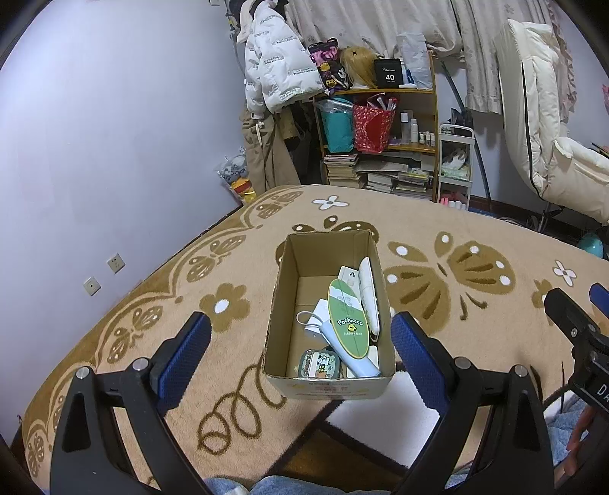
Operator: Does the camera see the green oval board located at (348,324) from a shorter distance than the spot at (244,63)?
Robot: yes
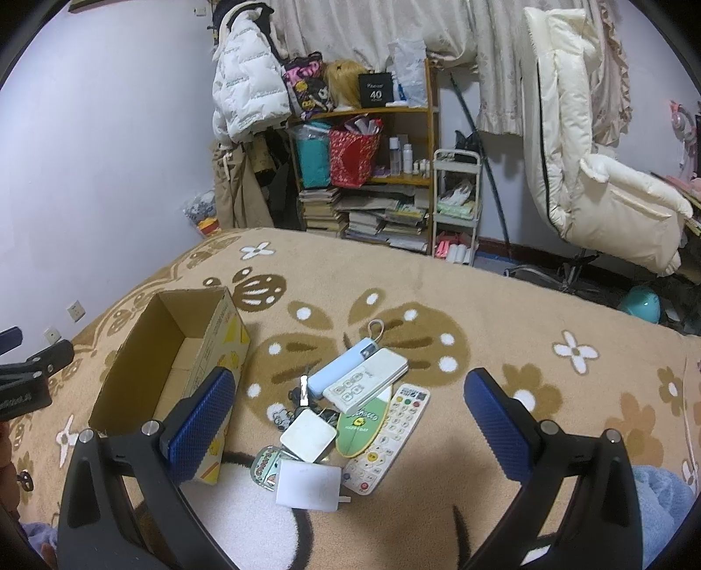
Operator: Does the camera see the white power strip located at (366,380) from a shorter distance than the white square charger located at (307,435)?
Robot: no
